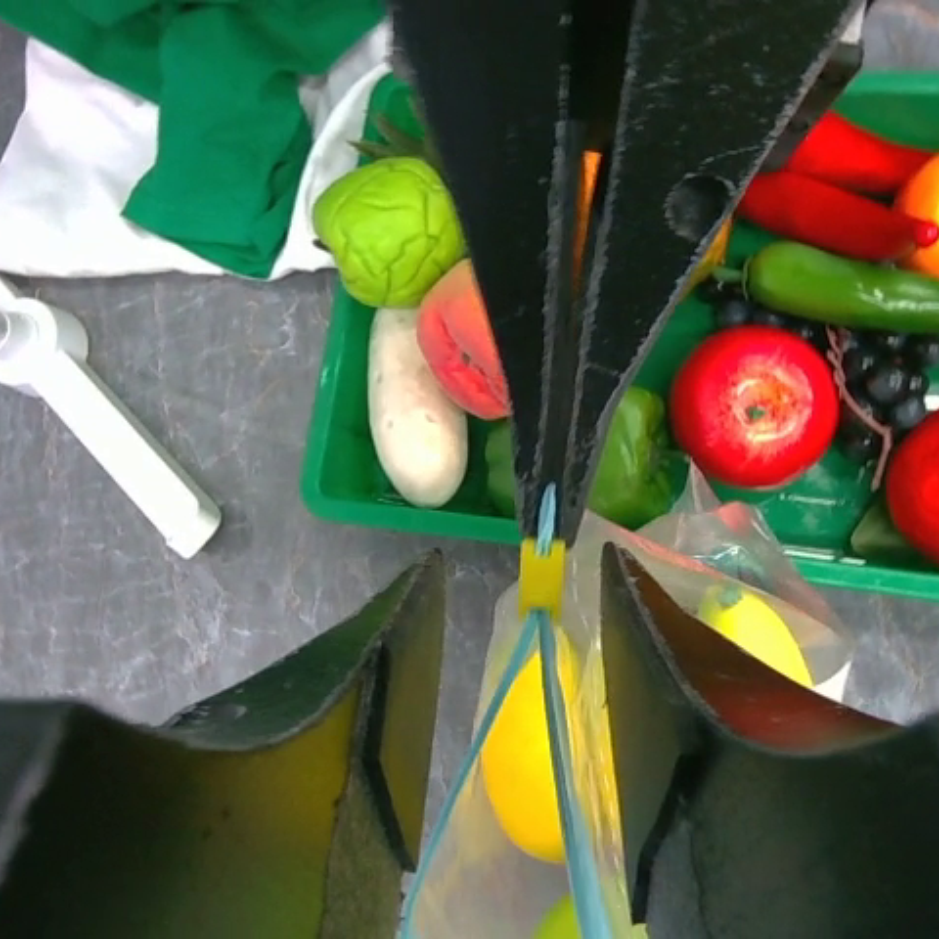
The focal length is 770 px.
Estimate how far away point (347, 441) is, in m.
0.402
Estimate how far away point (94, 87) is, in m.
0.509
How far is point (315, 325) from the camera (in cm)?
46.8
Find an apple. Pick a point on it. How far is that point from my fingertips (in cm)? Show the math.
Where the fingertips would meet: pixel (520, 568), depth ≈ 14.9 cm
Apple: pixel (756, 400), depth ≈ 34.0 cm
Forward = object depth - fingertip depth = 34.0 - 14.9 = 19.1 cm
Right of the fingertips ≈ 10.2 cm
Down from the fingertips ≈ -5.1 cm
Total distance = √(forward² + right² + down²) = √(19.1² + 10.2² + (-5.1)²) = 22.2 cm
